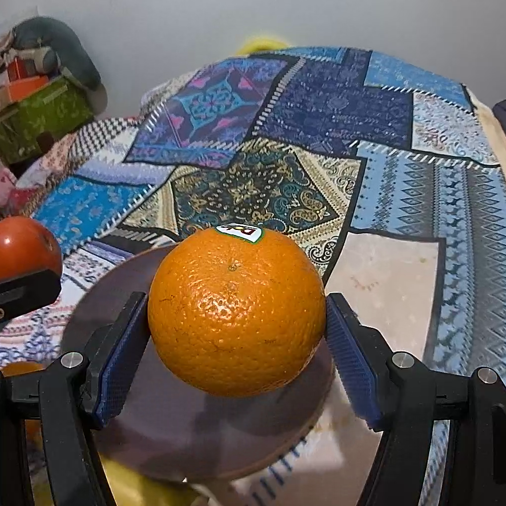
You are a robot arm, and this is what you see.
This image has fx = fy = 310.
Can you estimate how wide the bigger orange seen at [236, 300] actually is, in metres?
0.060 m
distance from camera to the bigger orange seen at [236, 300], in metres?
0.090 m
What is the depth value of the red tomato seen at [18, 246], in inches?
4.8 in
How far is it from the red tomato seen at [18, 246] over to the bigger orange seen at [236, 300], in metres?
0.109 m
